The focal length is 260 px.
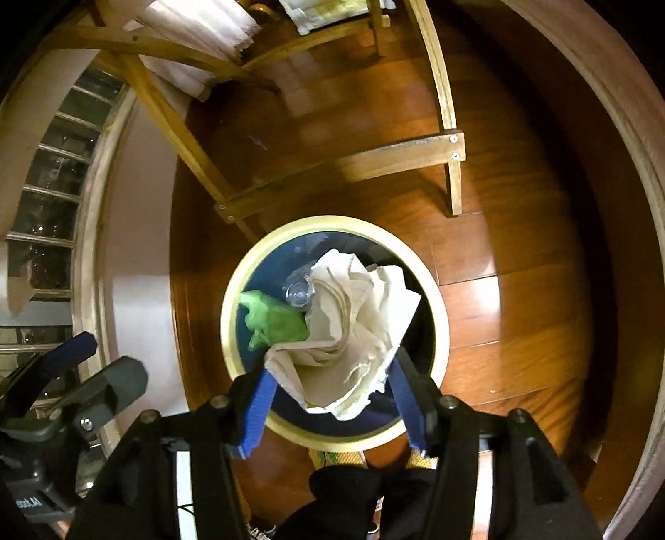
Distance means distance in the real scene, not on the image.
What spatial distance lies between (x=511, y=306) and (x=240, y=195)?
1.672 feet

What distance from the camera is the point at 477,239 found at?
1.331ft

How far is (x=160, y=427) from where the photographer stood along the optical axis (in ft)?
0.212

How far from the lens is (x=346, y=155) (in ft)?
1.031

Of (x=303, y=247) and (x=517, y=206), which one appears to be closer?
(x=303, y=247)

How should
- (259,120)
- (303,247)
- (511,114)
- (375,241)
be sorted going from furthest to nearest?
(259,120) > (511,114) > (303,247) > (375,241)

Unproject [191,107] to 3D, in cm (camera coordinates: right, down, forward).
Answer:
(-48.9, -61.7, 61.8)

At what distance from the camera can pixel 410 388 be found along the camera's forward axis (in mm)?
90

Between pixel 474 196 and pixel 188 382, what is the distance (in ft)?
2.582

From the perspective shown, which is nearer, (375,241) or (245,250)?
(375,241)

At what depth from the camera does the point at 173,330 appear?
550 millimetres

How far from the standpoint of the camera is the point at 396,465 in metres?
0.444

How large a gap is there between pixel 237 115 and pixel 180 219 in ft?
1.203

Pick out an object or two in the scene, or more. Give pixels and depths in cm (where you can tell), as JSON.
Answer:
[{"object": "crumpled white paper", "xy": [353, 324]}, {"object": "window grille", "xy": [49, 186]}, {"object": "bin", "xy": [228, 316], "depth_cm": 27.2}]

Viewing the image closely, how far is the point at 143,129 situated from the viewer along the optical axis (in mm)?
459

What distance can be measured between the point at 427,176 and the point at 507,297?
0.274 m

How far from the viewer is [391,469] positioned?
446 millimetres

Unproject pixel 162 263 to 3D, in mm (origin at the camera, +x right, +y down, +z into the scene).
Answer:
(-434, -57, 544)
